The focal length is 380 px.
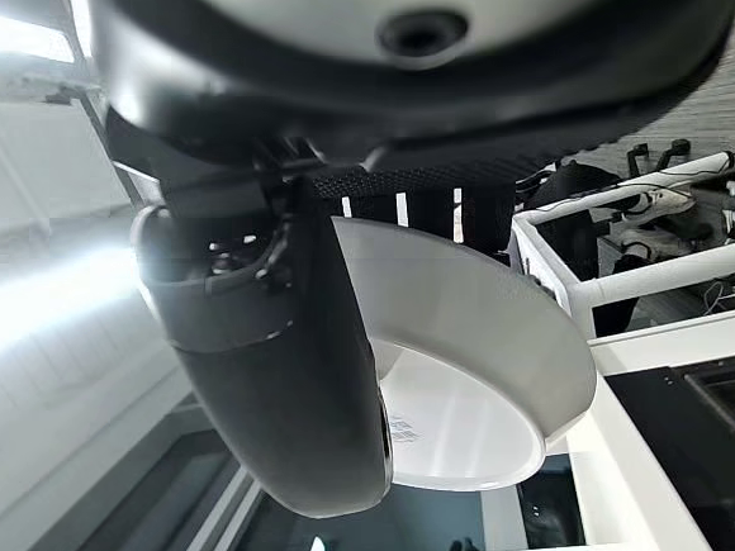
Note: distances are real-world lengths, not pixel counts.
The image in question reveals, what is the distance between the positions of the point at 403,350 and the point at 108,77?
0.09m

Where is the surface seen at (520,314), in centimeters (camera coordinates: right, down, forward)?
(4.7, 1.2, 11.7)

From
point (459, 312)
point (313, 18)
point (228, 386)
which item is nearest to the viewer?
point (313, 18)

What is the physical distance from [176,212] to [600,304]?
3.086 feet

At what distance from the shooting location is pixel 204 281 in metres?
0.06

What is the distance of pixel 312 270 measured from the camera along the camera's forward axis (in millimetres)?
64

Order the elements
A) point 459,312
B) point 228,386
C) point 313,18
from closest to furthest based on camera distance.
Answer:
point 313,18, point 228,386, point 459,312

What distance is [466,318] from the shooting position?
0.360ft

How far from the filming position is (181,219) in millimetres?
61

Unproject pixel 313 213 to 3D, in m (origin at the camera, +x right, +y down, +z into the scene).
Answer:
(-0.009, -0.010, 0.064)

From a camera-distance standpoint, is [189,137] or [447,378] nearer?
[189,137]

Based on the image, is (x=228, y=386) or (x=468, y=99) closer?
(x=468, y=99)

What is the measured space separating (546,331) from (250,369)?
3.80 inches

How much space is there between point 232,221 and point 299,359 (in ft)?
0.09

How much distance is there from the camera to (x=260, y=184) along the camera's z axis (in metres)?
0.06

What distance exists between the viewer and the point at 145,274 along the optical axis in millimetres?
61

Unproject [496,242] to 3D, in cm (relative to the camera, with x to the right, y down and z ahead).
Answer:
(4.6, -1.2, 13.8)

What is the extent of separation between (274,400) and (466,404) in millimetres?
95

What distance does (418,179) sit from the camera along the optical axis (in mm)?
80

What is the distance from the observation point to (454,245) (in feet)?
0.37

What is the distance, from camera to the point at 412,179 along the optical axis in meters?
0.08

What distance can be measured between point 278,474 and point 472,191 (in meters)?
0.10

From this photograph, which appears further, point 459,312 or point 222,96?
point 459,312
